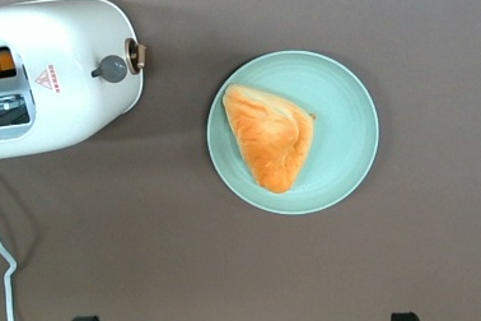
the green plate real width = 198 millimetres
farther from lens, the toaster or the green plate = the green plate
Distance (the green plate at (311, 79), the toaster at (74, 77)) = 255 millimetres
